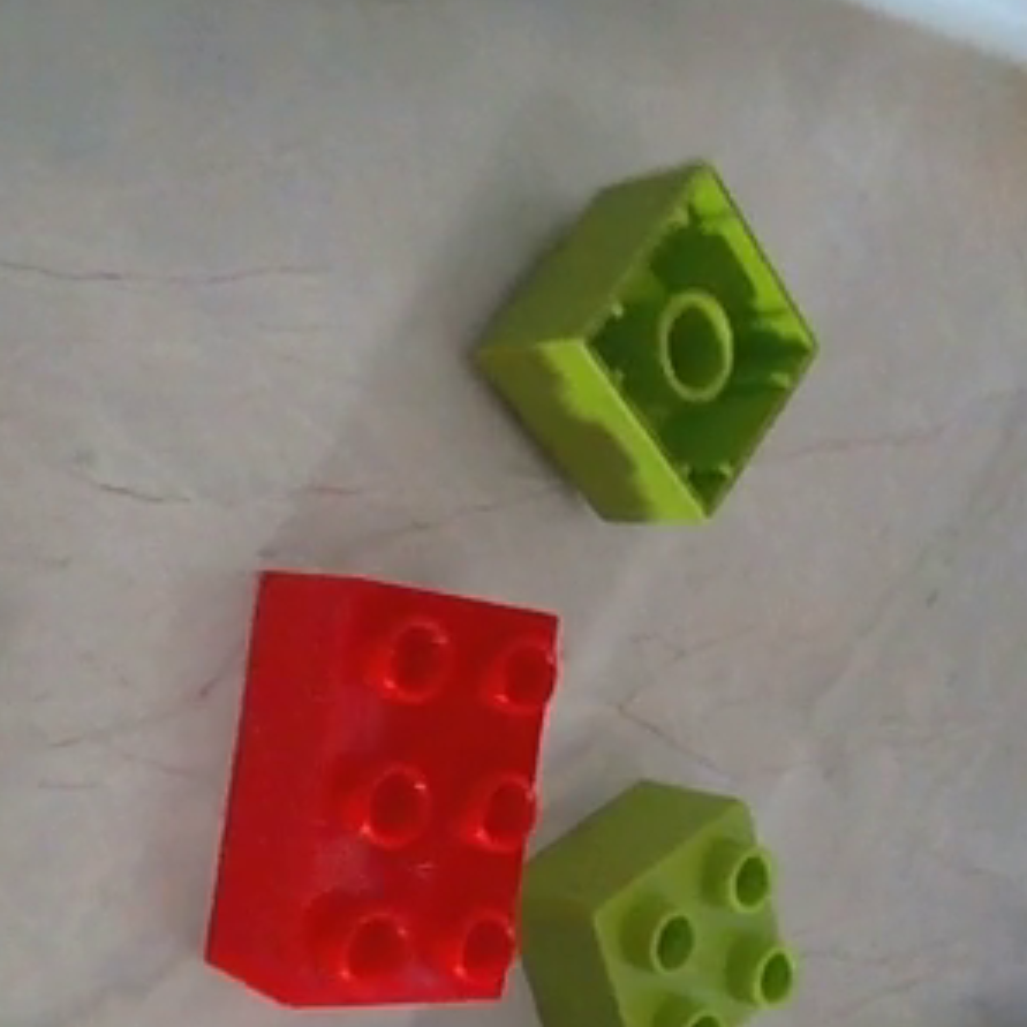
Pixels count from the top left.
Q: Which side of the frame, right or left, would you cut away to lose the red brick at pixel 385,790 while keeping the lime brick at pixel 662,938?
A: Left
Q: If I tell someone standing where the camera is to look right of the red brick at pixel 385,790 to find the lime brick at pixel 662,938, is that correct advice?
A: Yes
